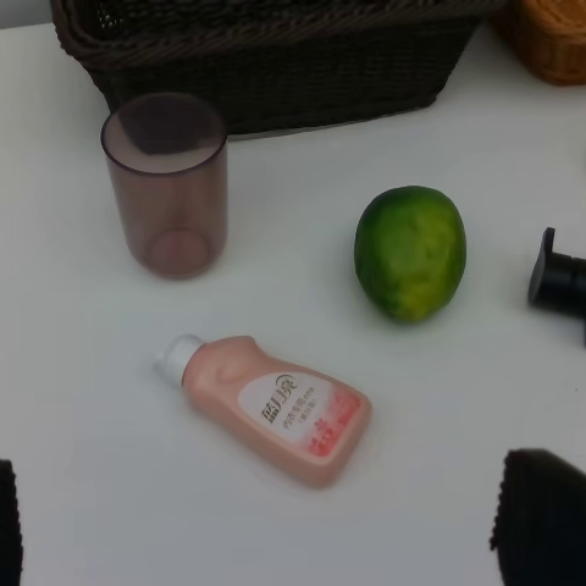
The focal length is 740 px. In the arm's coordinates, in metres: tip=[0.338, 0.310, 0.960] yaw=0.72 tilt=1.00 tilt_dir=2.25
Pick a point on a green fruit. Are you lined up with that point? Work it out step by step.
Green fruit: at (409, 241)
Spot straight below the gripper: below the picture
Error right in the picture ≈ 0.106 m
Error up in the picture ≈ 0.210 m
Picture right, in the arm's axes = (cos(yaw), sin(yaw)) = (cos(0.72), sin(0.72)) = (0.752, 0.659)
Picture up, in the arm's axes = (-sin(yaw), cos(yaw)) = (-0.659, 0.752)
Move = error right × picture right + error up × picture up = 0.106 × (0.752, 0.659) + 0.210 × (-0.659, 0.752) = (-0.059, 0.228) m
Goal = tip + move = (0.338, 0.310) + (-0.059, 0.228) = (0.279, 0.538) m
Length of the move = √((-0.059)² + 0.228²) = 0.236 m
Lined up (within 0.02 m)? 0.236 ≥ 0.02, so no
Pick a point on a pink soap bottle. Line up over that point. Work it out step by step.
Pink soap bottle: at (293, 414)
Spot straight below the gripper: below the picture
Error right in the picture ≈ 0.040 m
Error up in the picture ≈ 0.117 m
Picture right, in the arm's axes = (cos(yaw), sin(yaw)) = (cos(0.72), sin(0.72)) = (0.752, 0.659)
Picture up, in the arm's axes = (-sin(yaw), cos(yaw)) = (-0.659, 0.752)
Move = error right × picture right + error up × picture up = 0.040 × (0.752, 0.659) + 0.117 × (-0.659, 0.752) = (-0.047, 0.114) m
Goal = tip + move = (0.338, 0.310) + (-0.047, 0.114) = (0.291, 0.424) m
Length of the move = √((-0.047)² + 0.114²) = 0.123 m
Lined up before the move (within 0.02 m)? 0.123 ≥ 0.02, so no
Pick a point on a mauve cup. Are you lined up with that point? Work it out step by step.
Mauve cup: at (165, 139)
Spot straight below the gripper: below the picture
Error right in the picture ≈ -0.031 m
Error up in the picture ≈ 0.276 m
Picture right, in the arm's axes = (cos(yaw), sin(yaw)) = (cos(0.72), sin(0.72)) = (0.752, 0.659)
Picture up, in the arm's axes = (-sin(yaw), cos(yaw)) = (-0.659, 0.752)
Move = error right × picture right + error up × picture up = -0.031 × (0.752, 0.659) + 0.276 × (-0.659, 0.752) = (-0.205, 0.187) m
Goal = tip + move = (0.338, 0.310) + (-0.205, 0.187) = (0.133, 0.497) m
Length of the move = √((-0.205)² + 0.187²) = 0.277 m
Lined up (within 0.02 m)? 0.277 ≥ 0.02, so no
